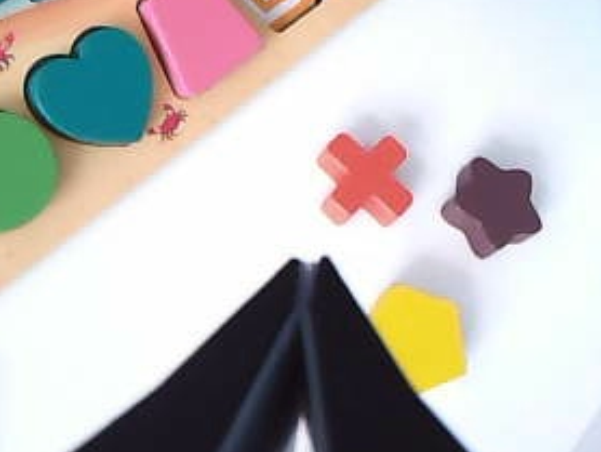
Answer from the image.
What's the camera depth reading for the surface at (37, 422)?
11 inches.

Range to the surface at (478, 191)?
13 inches.

how far away is the surface at (511, 344) from the camera in this shot
13 inches.

Could you estimate how far the surface at (459, 349) is from the camera?
12 inches.

In this picture, how far from the camera is the surface at (128, 102)?
11 inches.

Estimate the camera's range to the surface at (219, 310).
12 inches.

